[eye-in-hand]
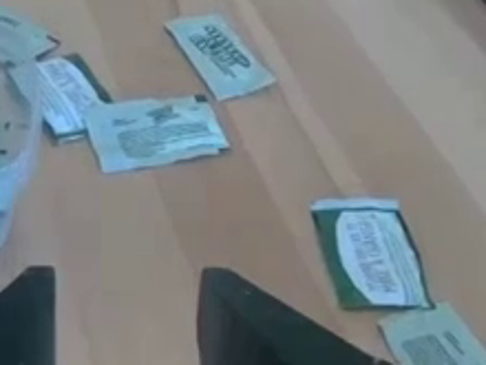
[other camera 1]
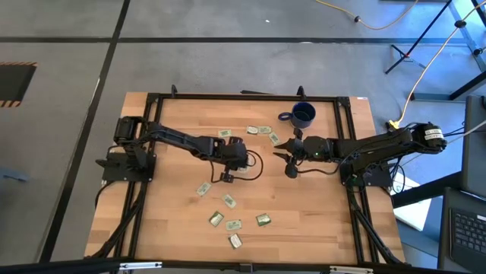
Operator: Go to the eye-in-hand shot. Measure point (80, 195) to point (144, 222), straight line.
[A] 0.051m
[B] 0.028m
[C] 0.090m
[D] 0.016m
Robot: B
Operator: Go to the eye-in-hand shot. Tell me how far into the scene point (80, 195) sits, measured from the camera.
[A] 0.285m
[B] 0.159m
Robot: A
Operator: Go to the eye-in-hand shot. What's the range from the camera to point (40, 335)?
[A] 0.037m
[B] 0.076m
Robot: B
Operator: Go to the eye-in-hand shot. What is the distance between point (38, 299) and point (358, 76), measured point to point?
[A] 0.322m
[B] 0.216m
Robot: A
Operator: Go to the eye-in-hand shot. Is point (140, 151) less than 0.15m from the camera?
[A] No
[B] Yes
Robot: A
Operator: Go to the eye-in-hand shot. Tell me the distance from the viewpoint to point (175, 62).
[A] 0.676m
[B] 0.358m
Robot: B
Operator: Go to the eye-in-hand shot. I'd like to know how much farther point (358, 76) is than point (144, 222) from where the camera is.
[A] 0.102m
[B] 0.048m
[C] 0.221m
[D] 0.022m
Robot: A
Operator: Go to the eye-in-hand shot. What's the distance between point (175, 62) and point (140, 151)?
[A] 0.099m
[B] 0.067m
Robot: B
